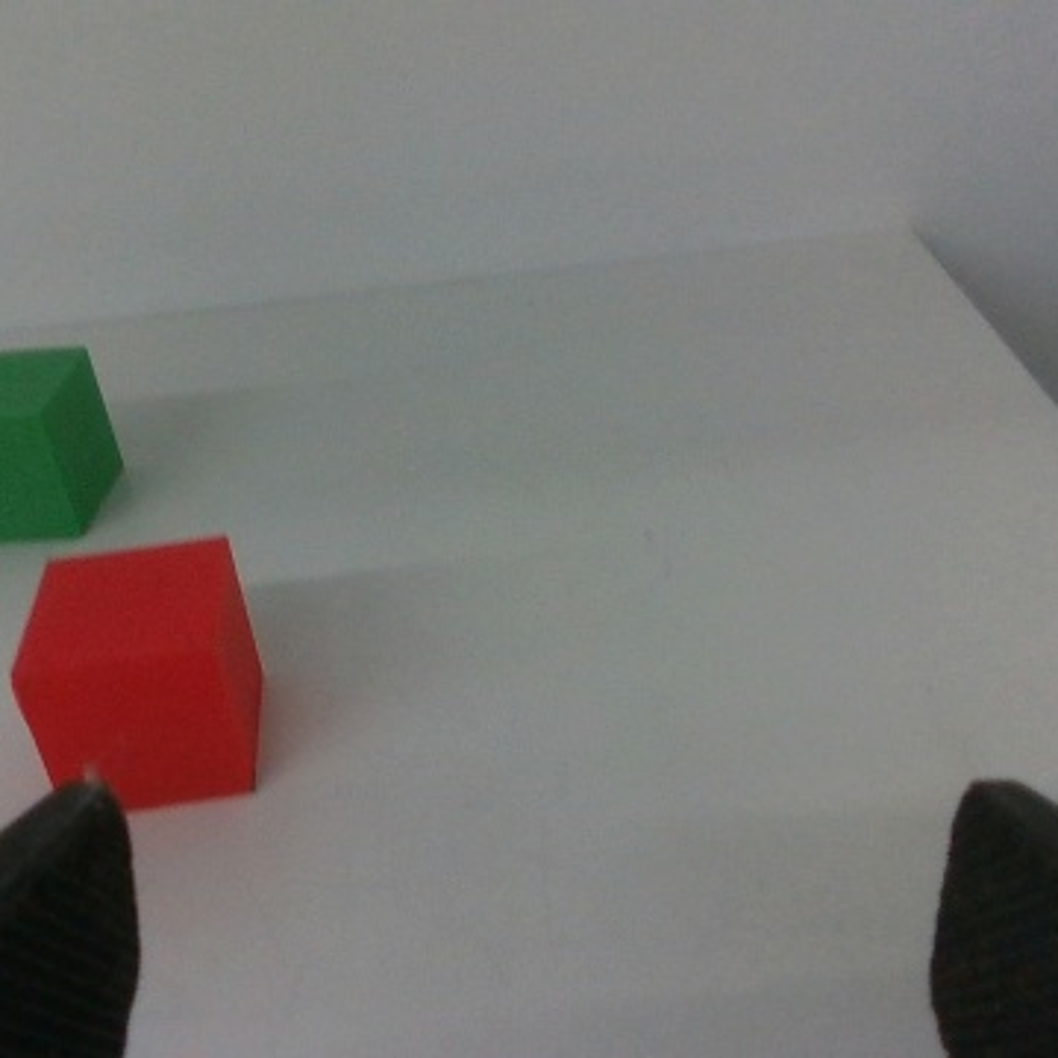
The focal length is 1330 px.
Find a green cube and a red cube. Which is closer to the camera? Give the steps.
Green cube: at (7, 445), depth ≈ 44.8 cm
Red cube: at (139, 674), depth ≈ 32.0 cm
Depths: 32.0 < 44.8
Answer: red cube
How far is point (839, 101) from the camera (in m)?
0.59
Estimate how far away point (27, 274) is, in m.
0.61
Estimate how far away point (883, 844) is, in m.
0.31
